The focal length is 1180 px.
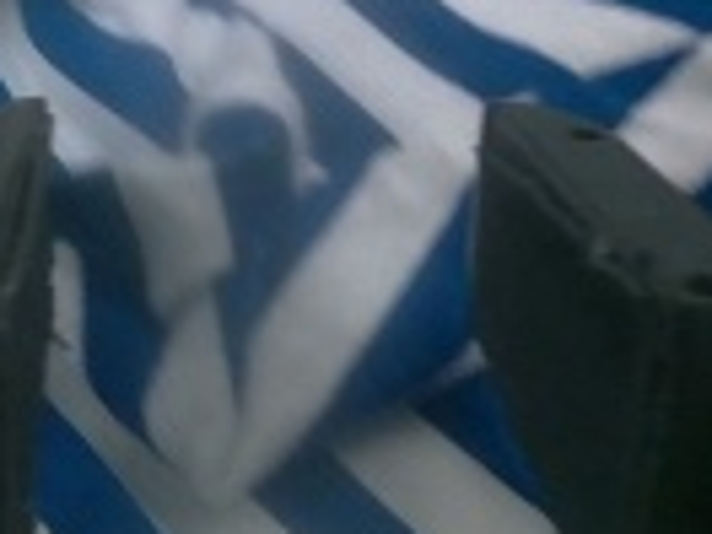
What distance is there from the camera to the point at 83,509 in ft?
0.396

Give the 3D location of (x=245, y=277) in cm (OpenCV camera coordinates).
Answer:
(-1.0, 0.1, 10.4)

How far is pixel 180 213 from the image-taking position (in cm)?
10.4

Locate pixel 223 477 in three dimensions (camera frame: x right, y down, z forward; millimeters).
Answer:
(-14, 21, 121)

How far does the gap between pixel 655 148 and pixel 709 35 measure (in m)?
0.018

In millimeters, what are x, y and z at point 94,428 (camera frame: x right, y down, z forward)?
(-25, 15, 112)

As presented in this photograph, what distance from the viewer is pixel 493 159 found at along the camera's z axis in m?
0.093

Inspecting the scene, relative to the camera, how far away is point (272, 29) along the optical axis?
134mm

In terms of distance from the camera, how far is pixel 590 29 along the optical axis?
5.34 inches

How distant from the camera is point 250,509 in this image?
4.87 inches

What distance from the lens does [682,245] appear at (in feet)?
0.257

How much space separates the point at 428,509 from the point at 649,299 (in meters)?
0.057

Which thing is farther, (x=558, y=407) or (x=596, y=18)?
(x=596, y=18)

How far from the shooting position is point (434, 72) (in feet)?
0.412

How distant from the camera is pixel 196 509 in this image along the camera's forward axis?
0.123 meters

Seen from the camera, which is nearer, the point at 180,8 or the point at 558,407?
the point at 558,407

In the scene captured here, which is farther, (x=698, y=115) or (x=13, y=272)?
(x=698, y=115)

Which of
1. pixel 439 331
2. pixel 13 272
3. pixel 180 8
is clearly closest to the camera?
pixel 13 272

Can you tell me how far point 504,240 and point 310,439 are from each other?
0.104ft

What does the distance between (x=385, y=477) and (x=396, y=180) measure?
31mm

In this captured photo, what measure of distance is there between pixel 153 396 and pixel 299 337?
14 millimetres

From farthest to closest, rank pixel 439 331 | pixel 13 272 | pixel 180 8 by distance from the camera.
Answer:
pixel 180 8
pixel 439 331
pixel 13 272
